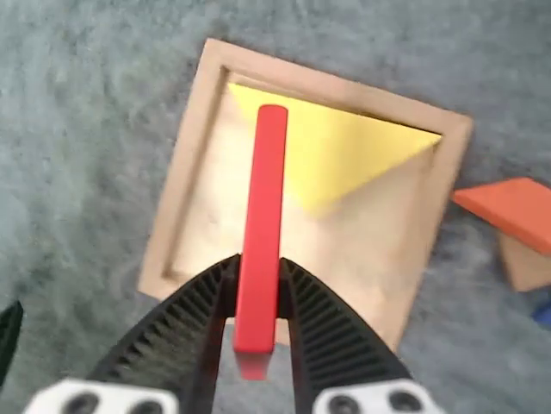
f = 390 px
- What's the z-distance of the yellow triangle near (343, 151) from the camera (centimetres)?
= 17.5
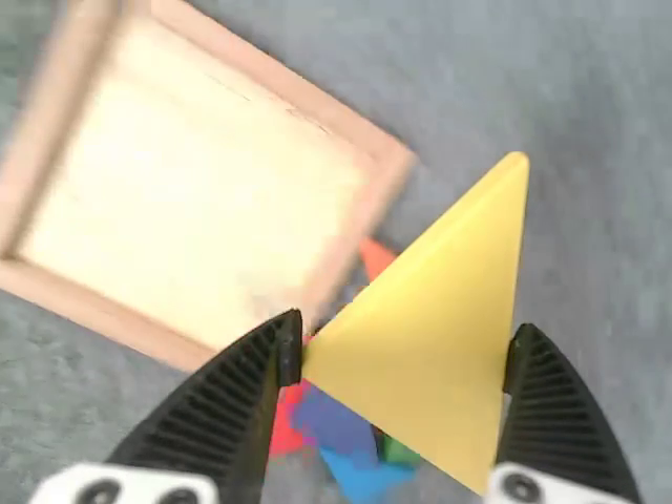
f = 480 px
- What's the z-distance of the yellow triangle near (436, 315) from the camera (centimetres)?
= 10.9
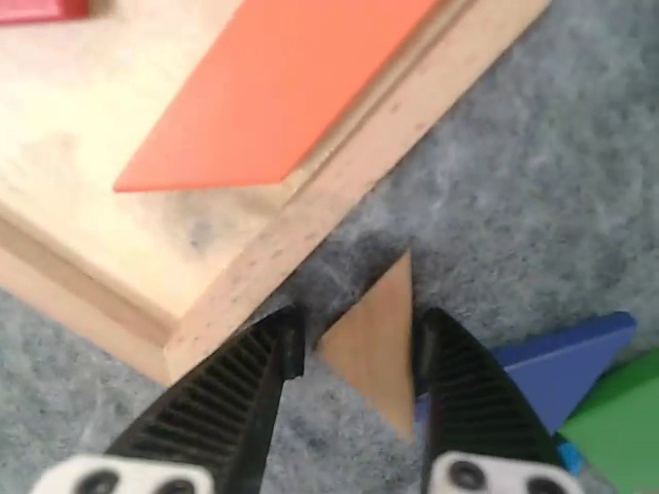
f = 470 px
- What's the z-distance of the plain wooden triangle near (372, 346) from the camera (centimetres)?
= 11.5
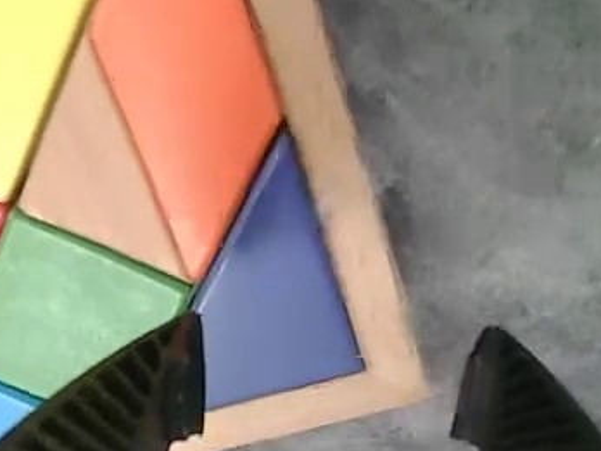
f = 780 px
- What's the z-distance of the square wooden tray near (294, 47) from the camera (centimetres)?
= 12.8
